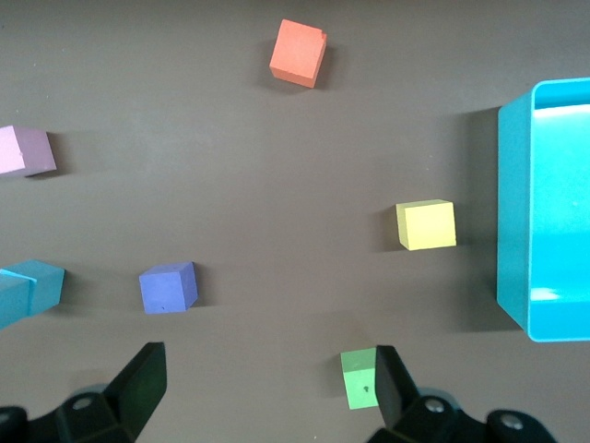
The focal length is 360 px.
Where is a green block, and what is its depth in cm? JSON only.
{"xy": [359, 377], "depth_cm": 51.8}
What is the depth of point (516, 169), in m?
0.465
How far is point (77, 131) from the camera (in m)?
0.550
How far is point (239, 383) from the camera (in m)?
0.592
